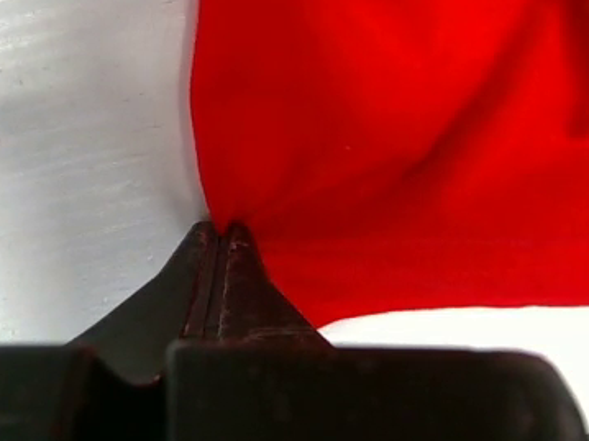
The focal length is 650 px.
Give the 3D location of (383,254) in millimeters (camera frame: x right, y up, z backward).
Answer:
(21, -8, -161)

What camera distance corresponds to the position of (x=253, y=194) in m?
0.139

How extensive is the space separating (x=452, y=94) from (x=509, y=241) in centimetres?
5.3

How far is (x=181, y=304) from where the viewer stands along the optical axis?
9.6 cm

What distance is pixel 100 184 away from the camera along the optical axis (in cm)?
13.3

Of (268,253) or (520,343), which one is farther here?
(520,343)

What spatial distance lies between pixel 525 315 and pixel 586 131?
0.079 metres

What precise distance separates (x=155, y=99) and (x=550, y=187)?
0.097 meters

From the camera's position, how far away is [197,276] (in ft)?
0.355

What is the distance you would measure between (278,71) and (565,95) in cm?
6.5

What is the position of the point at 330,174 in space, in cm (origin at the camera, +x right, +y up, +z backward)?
(0.8, 1.0, -13.9)

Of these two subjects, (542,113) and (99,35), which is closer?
(99,35)

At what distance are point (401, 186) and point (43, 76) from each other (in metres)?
0.080

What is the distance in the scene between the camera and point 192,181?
0.139m

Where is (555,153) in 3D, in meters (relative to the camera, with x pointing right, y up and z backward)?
(0.060, 0.016, -0.152)

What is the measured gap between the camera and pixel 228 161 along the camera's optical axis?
5.26 inches

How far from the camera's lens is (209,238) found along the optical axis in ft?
0.434

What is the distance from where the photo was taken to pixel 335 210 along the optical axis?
14.8 centimetres

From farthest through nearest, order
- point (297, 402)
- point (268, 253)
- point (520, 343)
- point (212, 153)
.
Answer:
point (520, 343) > point (268, 253) > point (212, 153) > point (297, 402)

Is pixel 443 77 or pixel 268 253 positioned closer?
pixel 443 77

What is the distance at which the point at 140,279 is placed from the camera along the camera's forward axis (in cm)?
15.3

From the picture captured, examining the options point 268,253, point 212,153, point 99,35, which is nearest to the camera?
point 99,35
